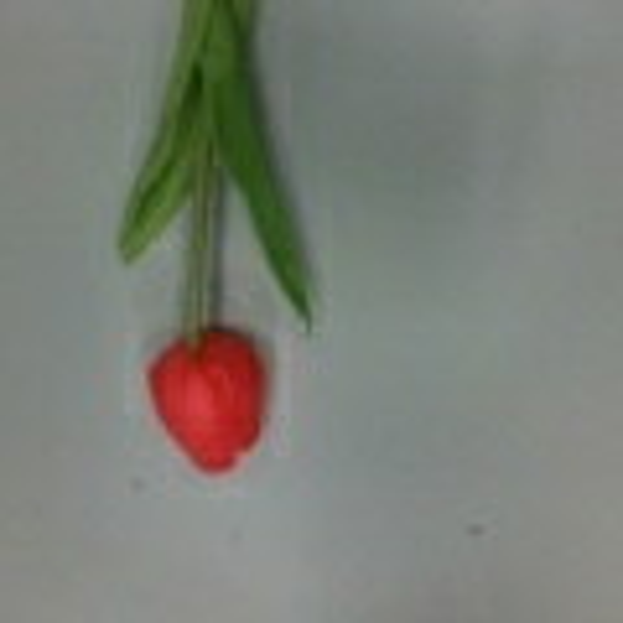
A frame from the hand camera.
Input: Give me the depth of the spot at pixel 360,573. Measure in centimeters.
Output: 30.1
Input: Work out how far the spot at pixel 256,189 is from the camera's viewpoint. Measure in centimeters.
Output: 20.9
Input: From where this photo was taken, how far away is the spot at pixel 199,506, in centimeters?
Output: 29.1
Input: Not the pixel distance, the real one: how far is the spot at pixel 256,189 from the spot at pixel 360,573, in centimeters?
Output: 16.2
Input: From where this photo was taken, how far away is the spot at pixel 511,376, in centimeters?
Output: 25.3
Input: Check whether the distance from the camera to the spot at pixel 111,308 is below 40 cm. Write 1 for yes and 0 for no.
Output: 1
